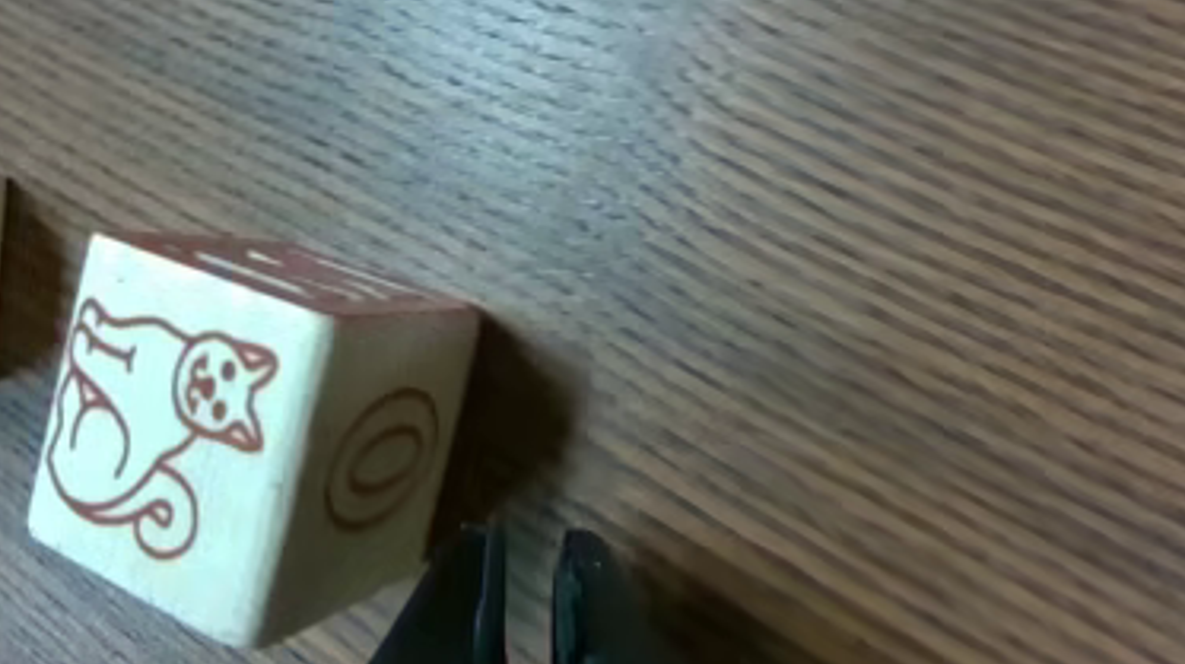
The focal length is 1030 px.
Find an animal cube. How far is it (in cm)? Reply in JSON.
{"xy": [265, 366], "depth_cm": 8.8}
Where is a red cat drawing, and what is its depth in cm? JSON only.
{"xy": [160, 389], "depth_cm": 9.3}
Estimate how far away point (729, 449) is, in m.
0.102
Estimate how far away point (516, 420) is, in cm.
11.2
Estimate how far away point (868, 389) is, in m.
0.097
